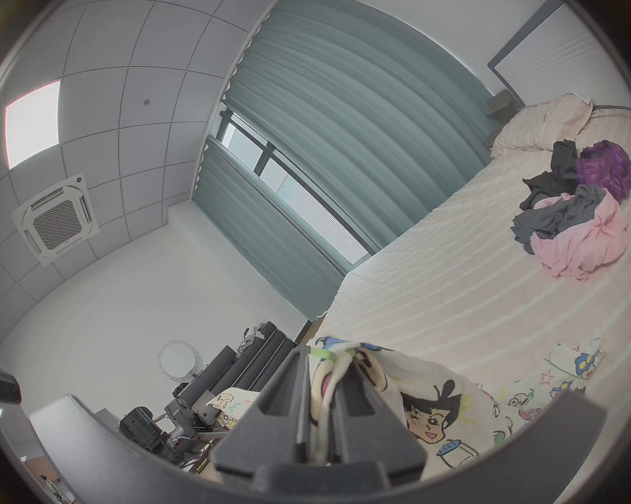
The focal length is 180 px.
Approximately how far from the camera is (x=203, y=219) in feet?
8.595

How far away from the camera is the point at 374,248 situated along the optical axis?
1.867 meters

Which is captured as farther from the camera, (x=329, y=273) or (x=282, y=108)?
(x=329, y=273)

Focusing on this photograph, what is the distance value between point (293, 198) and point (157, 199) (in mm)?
2053

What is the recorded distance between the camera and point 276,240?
2266mm

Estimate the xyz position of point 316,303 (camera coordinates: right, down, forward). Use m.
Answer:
(0.021, 0.731, 2.487)

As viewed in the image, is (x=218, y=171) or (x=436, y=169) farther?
(x=218, y=171)

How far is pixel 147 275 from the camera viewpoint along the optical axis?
1965 millimetres

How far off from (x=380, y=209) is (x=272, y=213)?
4.025ft

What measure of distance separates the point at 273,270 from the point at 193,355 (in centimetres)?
160.1

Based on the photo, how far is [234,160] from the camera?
6.506 ft

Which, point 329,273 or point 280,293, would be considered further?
point 280,293

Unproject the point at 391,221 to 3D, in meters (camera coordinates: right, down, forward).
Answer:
(0.706, -0.286, 1.578)

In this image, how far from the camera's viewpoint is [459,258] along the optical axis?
0.563 meters

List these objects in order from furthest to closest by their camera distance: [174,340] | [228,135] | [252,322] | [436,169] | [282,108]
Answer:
[252,322] > [228,135] > [174,340] > [282,108] > [436,169]

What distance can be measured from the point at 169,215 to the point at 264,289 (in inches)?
79.72

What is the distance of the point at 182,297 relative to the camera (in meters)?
2.114

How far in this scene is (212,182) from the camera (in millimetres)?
2310

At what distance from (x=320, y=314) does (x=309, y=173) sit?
190.6cm

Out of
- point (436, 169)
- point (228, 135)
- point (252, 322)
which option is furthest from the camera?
point (252, 322)

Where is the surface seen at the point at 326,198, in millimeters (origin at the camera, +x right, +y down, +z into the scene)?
(117, -562, 1842)

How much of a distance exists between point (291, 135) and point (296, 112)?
0.235 m

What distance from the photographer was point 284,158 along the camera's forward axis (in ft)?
5.991
